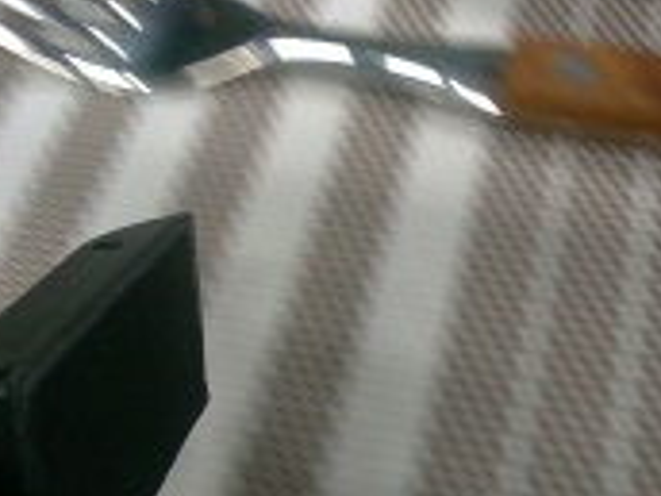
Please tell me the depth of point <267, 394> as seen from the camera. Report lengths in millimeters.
About 114 mm from the camera.

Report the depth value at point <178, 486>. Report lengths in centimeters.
Approximately 11.0 cm.

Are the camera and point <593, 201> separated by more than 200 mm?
no

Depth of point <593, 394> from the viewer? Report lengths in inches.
Depth: 4.2 in.

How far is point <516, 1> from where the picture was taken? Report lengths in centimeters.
14.1 cm, roughly.

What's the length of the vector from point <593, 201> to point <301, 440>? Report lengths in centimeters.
About 5.4 cm apart.

